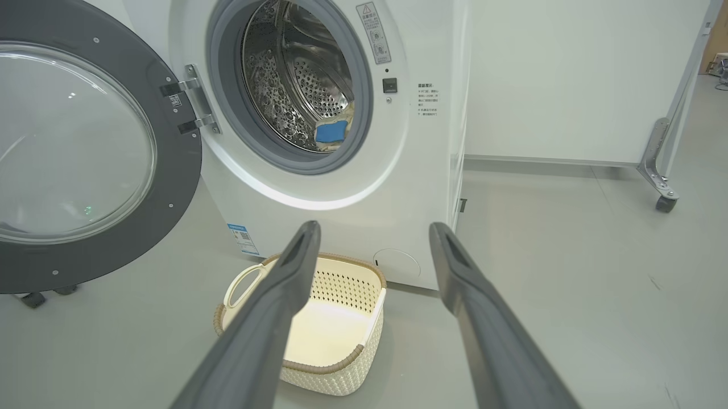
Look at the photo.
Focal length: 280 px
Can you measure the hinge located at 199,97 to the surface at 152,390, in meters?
0.592m or so.
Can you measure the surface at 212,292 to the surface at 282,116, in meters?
0.494m or so.
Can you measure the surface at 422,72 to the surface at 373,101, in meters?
0.092m or so.
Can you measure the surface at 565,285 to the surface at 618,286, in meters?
0.116m or so.
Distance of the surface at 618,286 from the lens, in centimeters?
The camera is 62.3cm from the surface at 618,286.
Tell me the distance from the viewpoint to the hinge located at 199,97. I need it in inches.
It's 21.8in away.
